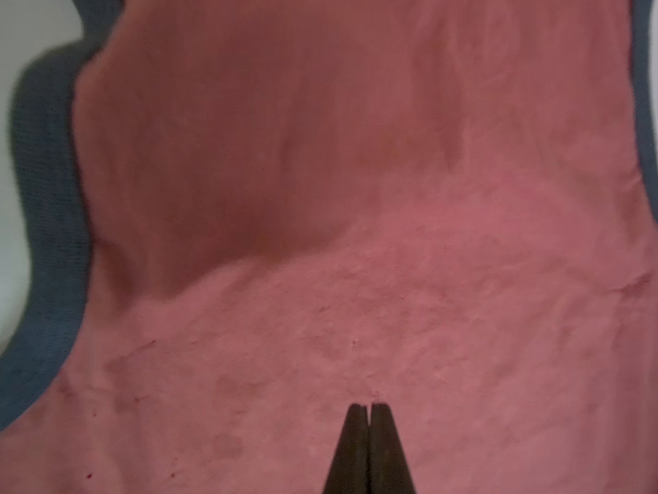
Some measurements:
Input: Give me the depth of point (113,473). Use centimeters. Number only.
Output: 15.1
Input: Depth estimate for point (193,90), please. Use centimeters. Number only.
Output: 14.1
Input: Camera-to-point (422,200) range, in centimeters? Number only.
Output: 15.5
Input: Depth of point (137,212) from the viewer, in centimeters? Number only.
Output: 14.3
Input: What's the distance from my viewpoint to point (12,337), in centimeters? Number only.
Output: 14.1
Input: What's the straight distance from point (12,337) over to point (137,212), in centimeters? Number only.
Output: 6.4
